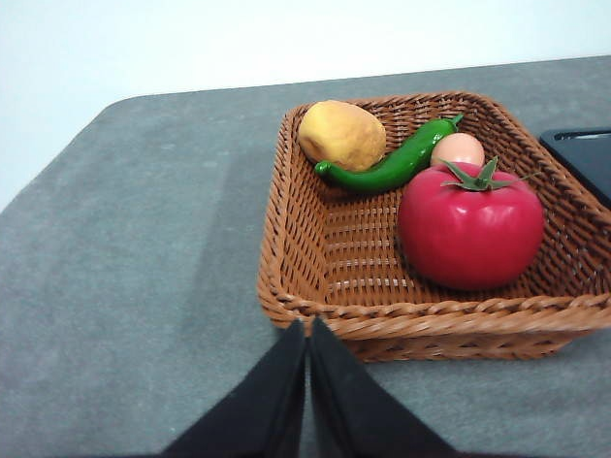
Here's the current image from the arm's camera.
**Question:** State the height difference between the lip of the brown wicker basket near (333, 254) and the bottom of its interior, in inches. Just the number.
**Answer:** 2.1

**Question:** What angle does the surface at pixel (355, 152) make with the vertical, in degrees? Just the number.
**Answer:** 2

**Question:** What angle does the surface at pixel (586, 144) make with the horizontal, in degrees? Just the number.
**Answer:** 3

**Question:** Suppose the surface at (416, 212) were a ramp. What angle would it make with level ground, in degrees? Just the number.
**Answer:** 66

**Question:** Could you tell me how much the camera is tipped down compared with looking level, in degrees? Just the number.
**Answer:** 35

